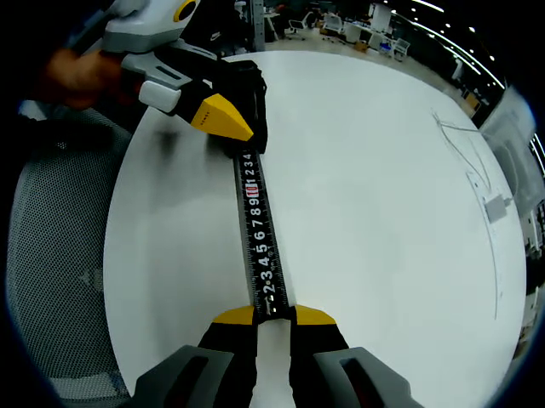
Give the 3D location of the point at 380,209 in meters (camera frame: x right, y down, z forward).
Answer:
(0.099, -0.006, 0.147)

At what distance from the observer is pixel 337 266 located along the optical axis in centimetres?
13.2

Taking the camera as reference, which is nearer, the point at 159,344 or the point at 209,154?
the point at 159,344

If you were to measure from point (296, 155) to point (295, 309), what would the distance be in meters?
0.14

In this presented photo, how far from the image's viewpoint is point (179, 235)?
143 millimetres

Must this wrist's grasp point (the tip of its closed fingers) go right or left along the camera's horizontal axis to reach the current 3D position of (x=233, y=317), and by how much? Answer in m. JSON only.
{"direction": "left", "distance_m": 0.025}

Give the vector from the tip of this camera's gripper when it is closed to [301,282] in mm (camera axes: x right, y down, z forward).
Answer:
(17, -11, 3)

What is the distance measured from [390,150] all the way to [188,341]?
0.28 metres

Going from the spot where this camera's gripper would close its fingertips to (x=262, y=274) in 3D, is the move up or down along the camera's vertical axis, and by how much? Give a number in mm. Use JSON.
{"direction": "up", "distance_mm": 23}

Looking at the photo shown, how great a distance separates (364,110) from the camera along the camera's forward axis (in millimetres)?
196

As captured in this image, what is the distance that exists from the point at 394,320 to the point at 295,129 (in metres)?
0.21

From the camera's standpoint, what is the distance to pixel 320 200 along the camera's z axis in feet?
0.50

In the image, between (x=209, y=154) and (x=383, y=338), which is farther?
(x=209, y=154)

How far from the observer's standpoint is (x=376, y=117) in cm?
19.1

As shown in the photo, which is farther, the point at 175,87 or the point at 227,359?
the point at 175,87

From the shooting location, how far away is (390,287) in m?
0.12

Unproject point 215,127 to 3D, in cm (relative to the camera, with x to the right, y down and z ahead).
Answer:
(-4.7, -7.0, 12.6)

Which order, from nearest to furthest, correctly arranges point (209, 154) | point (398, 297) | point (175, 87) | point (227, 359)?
point (227, 359) → point (175, 87) → point (398, 297) → point (209, 154)

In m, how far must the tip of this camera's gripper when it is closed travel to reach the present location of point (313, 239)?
0.05

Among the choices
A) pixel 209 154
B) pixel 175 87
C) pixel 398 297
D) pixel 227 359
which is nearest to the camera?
pixel 227 359

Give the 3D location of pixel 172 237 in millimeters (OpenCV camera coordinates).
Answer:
(-90, 20, 142)

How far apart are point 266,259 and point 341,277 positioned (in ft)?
0.20

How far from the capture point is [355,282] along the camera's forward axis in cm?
12.7

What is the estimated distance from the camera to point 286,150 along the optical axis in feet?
0.56

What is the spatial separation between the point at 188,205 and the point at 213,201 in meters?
0.03

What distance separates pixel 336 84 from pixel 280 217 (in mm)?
241

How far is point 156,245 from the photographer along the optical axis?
140 mm
